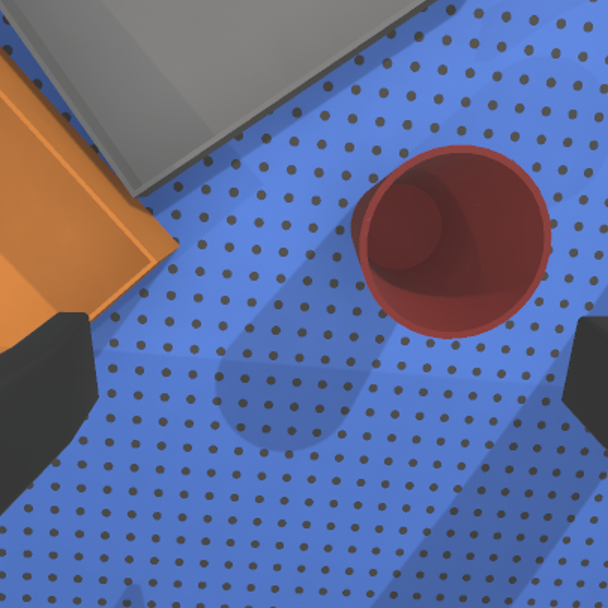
1. Which one is closer up, point (x=290, y=473) or point (x=167, y=99)?
Point (x=167, y=99).
2. Need depth of the cup at (x=452, y=240) from the camera. (in cm)
29.0 centimetres.
3. Judge whether point (x=114, y=461) lies more than 60 centimetres away from the camera. True or false?
False.
